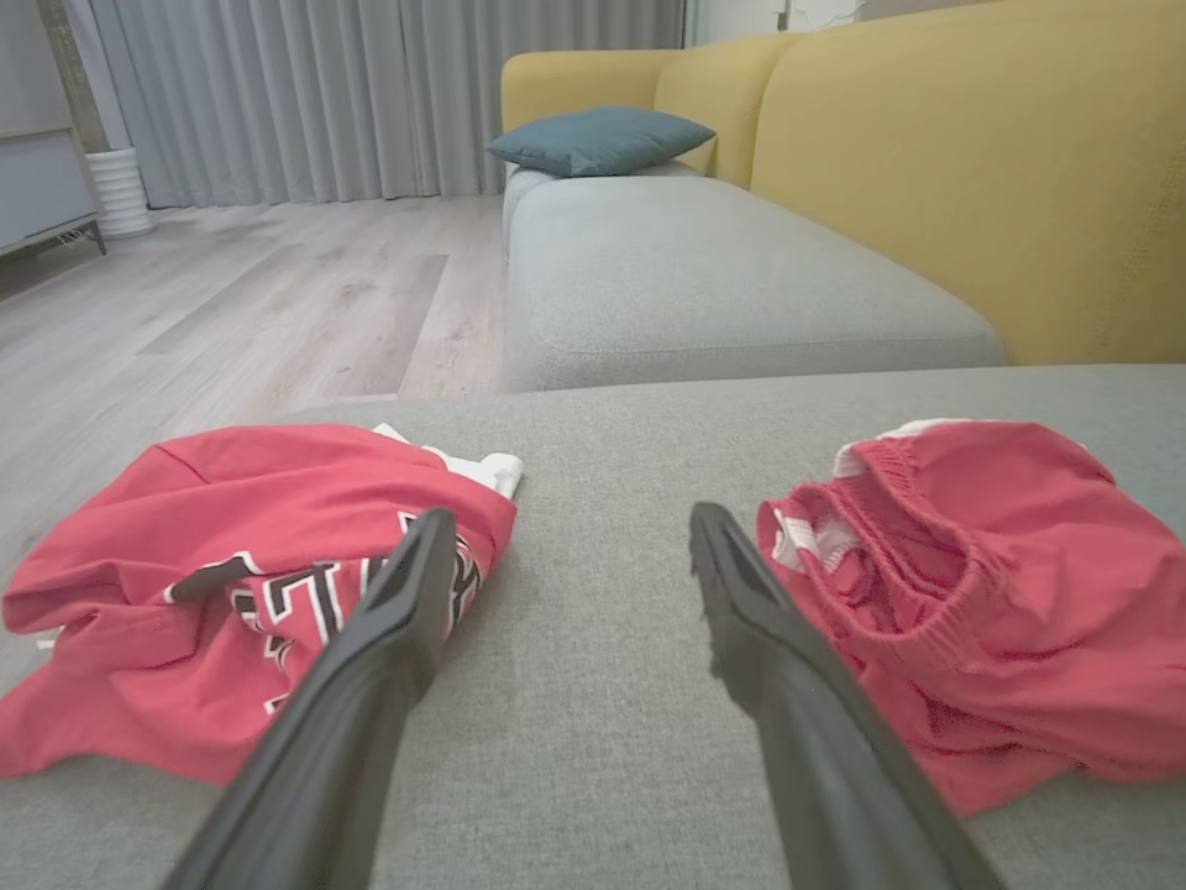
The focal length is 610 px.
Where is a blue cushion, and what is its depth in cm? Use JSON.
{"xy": [610, 140], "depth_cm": 156.7}
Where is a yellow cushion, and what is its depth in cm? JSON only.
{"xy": [1082, 152], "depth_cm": 60.3}
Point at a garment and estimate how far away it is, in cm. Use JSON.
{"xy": [1017, 607], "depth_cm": 18.3}
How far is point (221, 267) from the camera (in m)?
2.241
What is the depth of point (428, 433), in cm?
41.3
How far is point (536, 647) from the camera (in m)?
0.249
